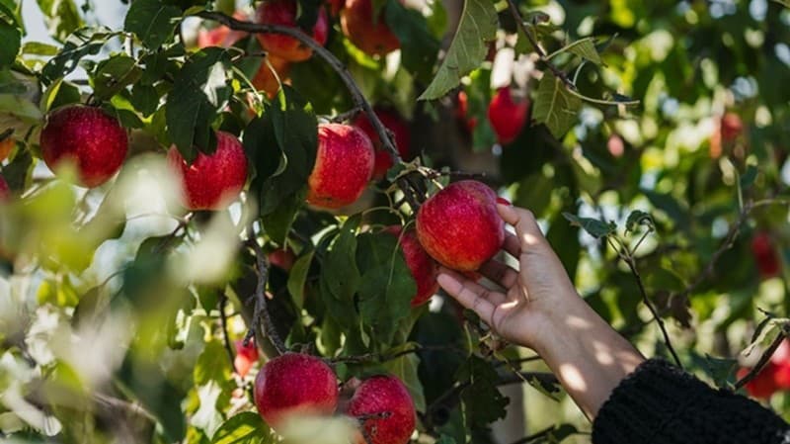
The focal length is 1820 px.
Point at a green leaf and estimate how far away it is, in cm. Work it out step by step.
Location: (197, 101)
Edges: (184, 157), (212, 47)
Size in pixels = √((212 - 184)² + (157 - 47)²) = 114 px
Real size ≈ 9.1 cm
Depth = focal length · real size / size in pixels = 1820 · 9.1 / 114 = 145.3 cm
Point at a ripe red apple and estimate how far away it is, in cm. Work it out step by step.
Location: (461, 225)
Edges: (448, 267), (474, 181)
Size in pixels = √((474 - 448)² + (267 - 181)²) = 90 px
Real size ≈ 7.6 cm
Depth = focal length · real size / size in pixels = 1820 · 7.6 / 90 = 153.7 cm
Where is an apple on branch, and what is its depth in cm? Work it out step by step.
Location: (84, 142)
Edges: (44, 125), (122, 161)
Size in pixels = √((122 - 44)² + (161 - 125)²) = 86 px
Real size ≈ 7.1 cm
Depth = focal length · real size / size in pixels = 1820 · 7.1 / 86 = 150.3 cm
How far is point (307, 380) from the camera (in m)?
1.431
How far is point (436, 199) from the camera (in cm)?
154.2
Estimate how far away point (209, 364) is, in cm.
184.6
